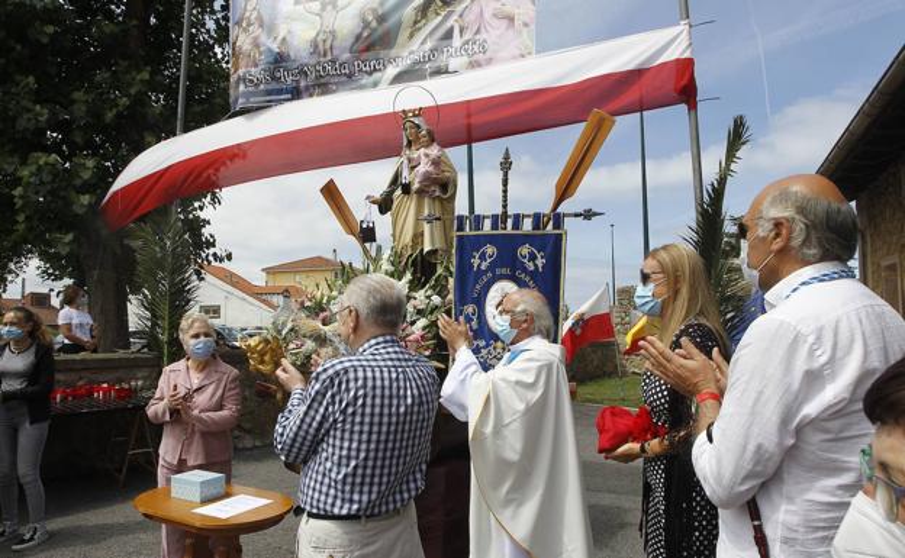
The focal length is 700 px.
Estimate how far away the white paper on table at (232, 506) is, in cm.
321.1
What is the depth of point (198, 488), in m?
3.339
